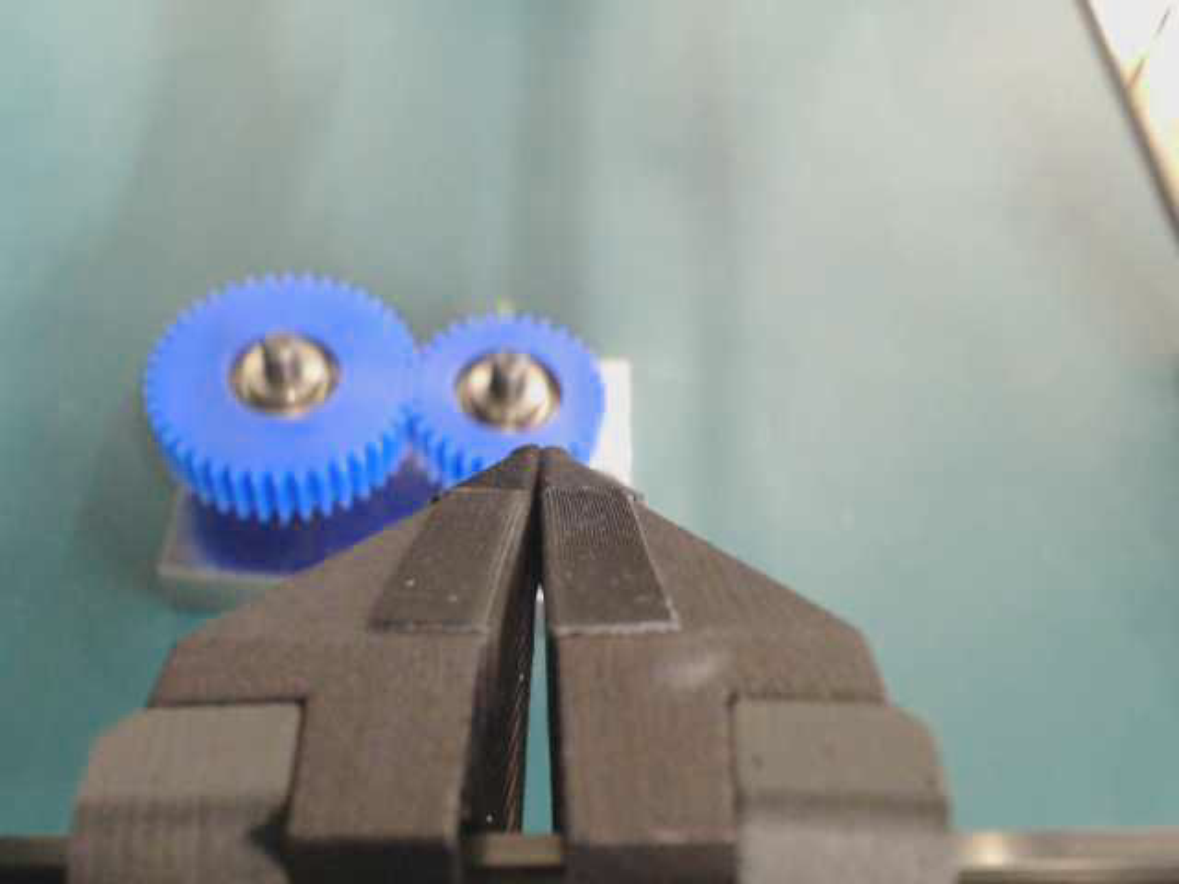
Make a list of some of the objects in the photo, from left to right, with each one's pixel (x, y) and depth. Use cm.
metal base plate: [207, 562], 36.2 cm
blue plastic gear: [245, 463], 33.2 cm
blue plastic gear: [454, 446], 34.1 cm

